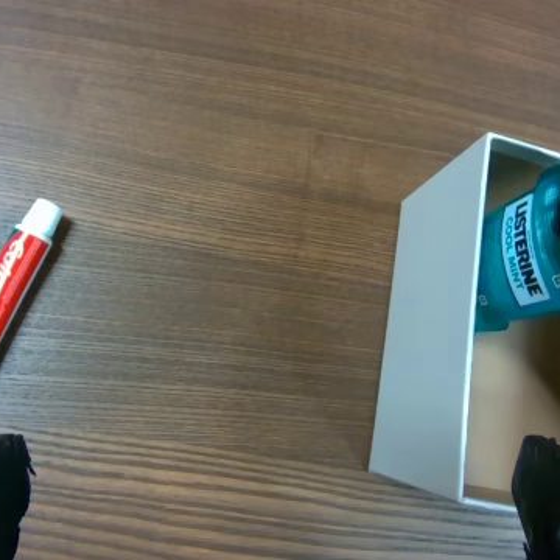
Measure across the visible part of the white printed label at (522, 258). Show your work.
Physical size ≈ 5.2 cm
Endpoints: (514, 202), (530, 304)
Size in the image = √((530 - 514)² + (304 - 202)²) = 103 px
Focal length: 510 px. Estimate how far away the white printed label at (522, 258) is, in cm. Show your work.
Depth = focal length · physical size / size in the image = 510 · 5.2 / 103 = 25.7 cm
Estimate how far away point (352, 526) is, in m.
0.303
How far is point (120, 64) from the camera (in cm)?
34.2
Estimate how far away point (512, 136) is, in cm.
39.8
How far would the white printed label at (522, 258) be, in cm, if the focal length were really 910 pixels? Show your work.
Depth = focal length · physical size / size in the image = 910 · 5.2 / 103 = 45.9 cm
